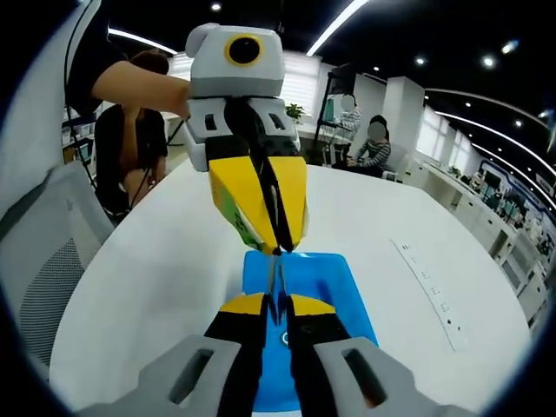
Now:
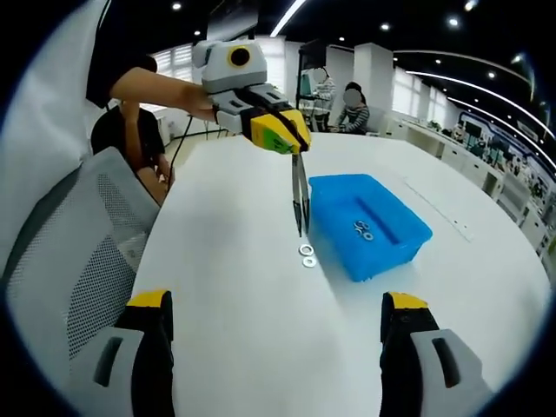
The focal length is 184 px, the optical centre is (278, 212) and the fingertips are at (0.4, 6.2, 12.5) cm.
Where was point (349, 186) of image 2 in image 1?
[318, 267]
